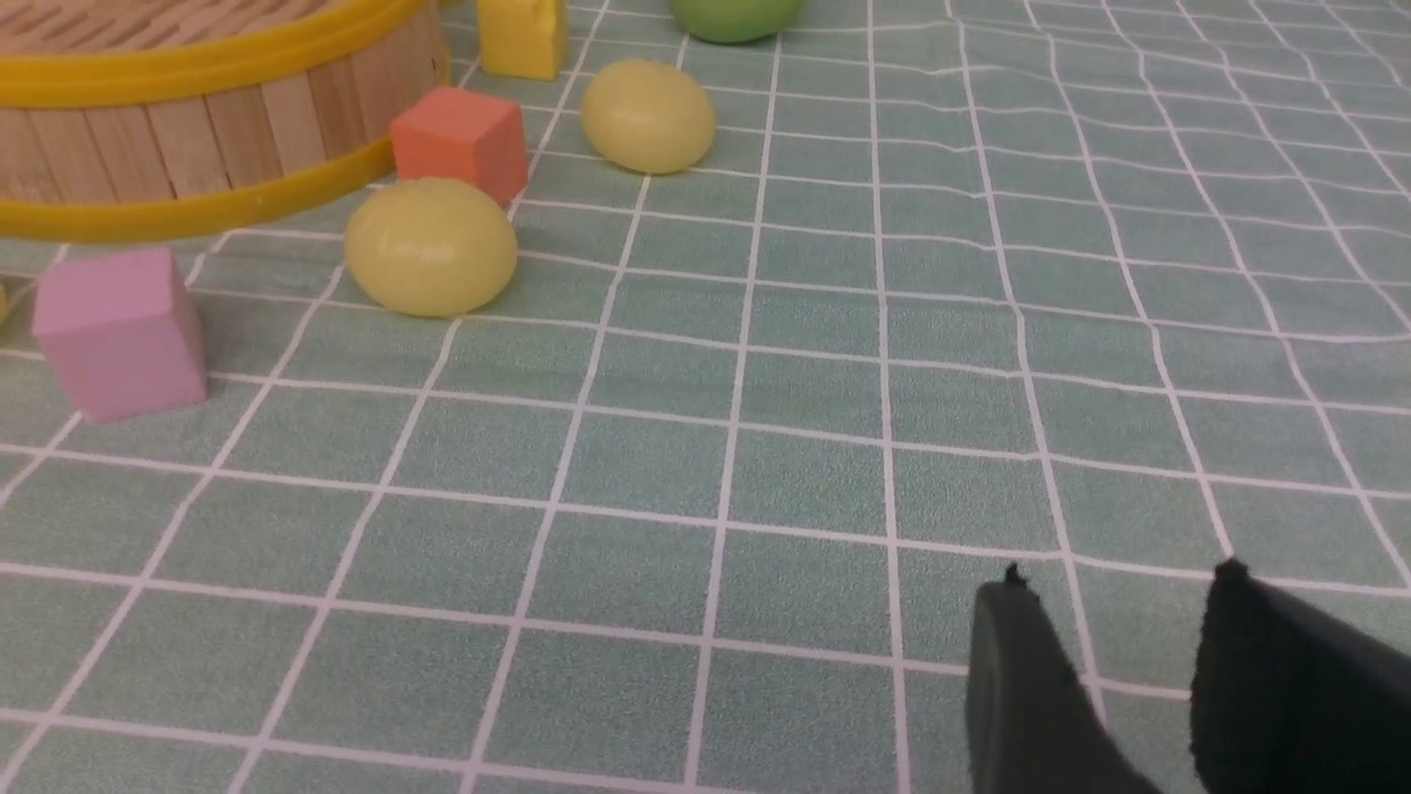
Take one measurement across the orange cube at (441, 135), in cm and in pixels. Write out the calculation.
Physical size ≈ 5.3 cm
Opposite edges: (393, 122), (529, 159)
Apparent size = √((529 - 393)² + (159 - 122)²) = 141 px
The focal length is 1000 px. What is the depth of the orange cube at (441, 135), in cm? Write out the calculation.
Distance = focal length × physical size / apparent size = 1000 × 5.3 / 141 = 37.6 cm
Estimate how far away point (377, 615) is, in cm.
25.2
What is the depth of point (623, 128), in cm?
40.8
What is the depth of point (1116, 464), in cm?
29.5
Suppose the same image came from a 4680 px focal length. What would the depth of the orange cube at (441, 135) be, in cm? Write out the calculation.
Distance = focal length × physical size / apparent size = 4680 × 5.3 / 141 = 175.9 cm
